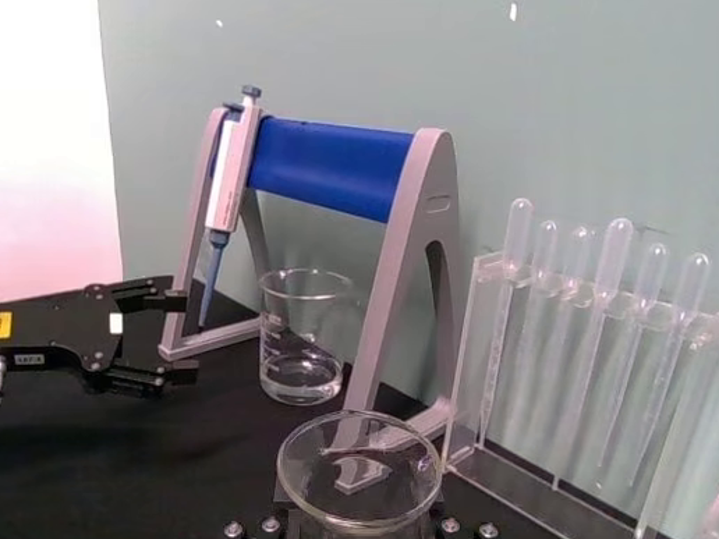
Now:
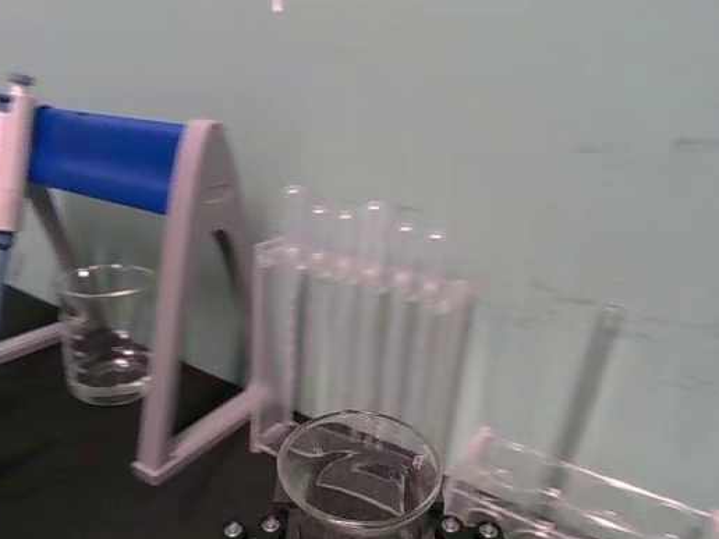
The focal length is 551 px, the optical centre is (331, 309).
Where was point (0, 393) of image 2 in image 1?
[201, 380]
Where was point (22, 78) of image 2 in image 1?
[253, 90]
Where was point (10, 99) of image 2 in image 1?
[242, 110]
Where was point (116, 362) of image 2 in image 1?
[303, 364]
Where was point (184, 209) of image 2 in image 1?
[406, 217]
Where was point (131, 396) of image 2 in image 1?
[313, 399]
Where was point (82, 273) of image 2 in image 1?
[282, 275]
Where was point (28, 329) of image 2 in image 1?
[226, 323]
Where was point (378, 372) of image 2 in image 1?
[588, 405]
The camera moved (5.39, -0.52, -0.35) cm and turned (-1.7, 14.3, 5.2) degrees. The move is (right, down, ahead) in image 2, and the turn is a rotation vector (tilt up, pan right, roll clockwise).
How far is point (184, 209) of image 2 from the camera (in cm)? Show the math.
Same point in image 1: (406, 217)
Lens distortion: small
Without the rotation = (406, 217) rotated by (1.7, -14.3, -5.2) degrees = (258, 200)
Disparity in x = 258 - 184 = 74 px
Pixels from centre = 258 - 331 = -73 px
Depth = (focal length * move right - pixels from centre * move ahead) / disparity = (551 * 5.39 - (-73) * (-0.35)) / 74 = (2969.89 - 25.55) / 74 = 2944.34 / 74 = 39.8 cm
